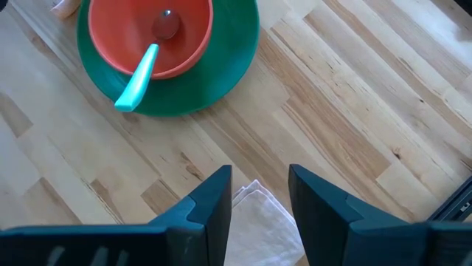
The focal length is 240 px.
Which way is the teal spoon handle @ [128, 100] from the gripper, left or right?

left

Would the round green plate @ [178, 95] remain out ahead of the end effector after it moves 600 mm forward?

No

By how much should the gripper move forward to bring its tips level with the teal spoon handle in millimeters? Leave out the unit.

139

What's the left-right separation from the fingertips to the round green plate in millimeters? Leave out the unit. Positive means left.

+103

